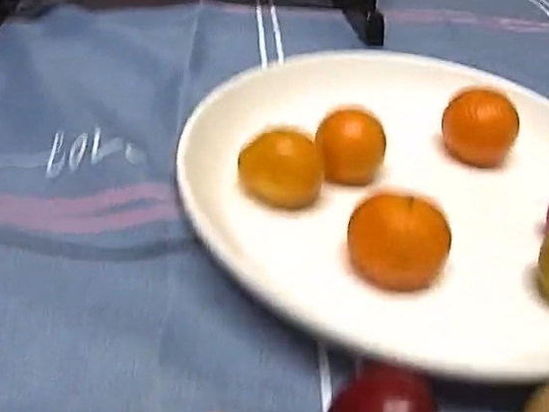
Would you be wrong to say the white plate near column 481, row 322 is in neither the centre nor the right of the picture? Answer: Yes
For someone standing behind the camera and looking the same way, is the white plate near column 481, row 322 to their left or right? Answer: Right
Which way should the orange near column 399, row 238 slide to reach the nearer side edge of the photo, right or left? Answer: Right
